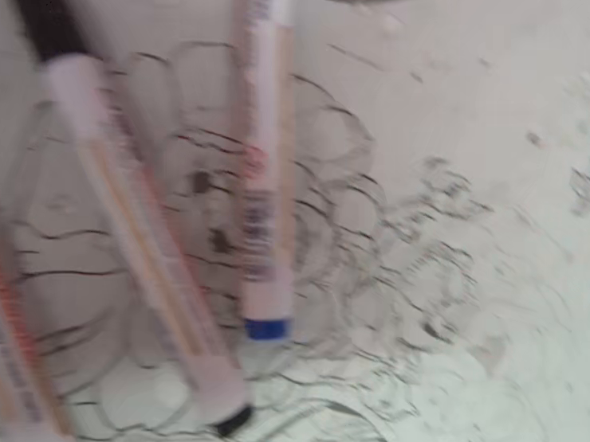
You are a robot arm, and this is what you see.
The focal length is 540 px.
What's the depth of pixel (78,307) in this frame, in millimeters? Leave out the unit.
157
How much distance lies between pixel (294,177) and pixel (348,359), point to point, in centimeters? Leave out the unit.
5.4
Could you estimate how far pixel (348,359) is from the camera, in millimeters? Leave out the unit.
166
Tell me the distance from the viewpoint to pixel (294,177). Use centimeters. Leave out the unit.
16.4
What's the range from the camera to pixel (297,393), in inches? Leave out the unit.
6.5
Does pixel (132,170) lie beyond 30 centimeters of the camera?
no
